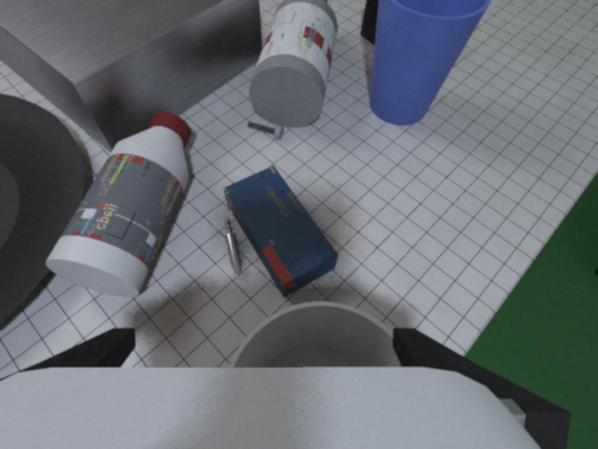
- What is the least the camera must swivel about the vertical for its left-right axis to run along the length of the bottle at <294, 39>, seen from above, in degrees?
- 80°
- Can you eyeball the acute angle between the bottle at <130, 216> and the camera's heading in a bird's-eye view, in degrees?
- 9°
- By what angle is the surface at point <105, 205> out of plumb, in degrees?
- 88°
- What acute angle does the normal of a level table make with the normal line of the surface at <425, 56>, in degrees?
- 84°
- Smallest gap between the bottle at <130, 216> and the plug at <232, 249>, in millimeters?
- 35 mm
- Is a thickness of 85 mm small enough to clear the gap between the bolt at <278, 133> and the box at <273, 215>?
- no
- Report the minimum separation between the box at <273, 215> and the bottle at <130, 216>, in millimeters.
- 28 mm
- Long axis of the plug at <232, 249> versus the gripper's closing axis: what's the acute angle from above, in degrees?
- 75°
